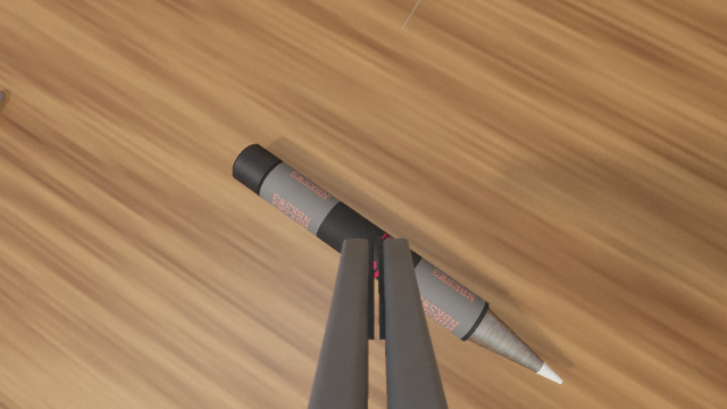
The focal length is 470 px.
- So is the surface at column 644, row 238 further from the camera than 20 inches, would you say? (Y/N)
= N.
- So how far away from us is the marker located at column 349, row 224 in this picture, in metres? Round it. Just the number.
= 0.16
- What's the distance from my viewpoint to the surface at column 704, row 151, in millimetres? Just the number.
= 163
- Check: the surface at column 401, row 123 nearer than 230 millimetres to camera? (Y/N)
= Y.
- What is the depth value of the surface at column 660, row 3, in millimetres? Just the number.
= 169
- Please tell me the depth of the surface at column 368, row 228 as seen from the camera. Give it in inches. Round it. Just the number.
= 6
